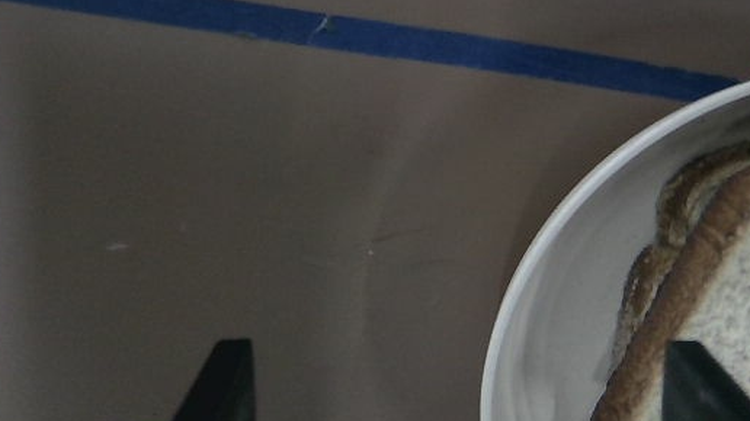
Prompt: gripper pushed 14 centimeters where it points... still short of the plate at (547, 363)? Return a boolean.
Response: False

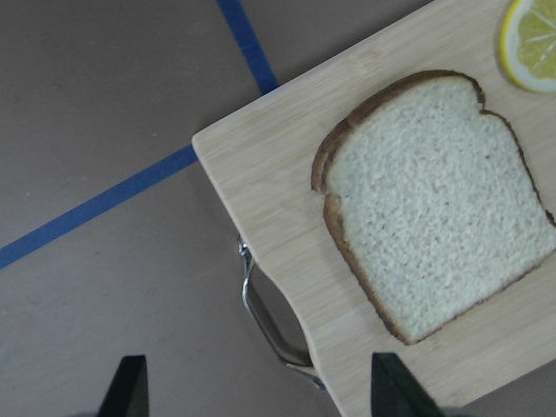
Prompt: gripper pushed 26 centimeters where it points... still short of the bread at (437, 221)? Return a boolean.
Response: False

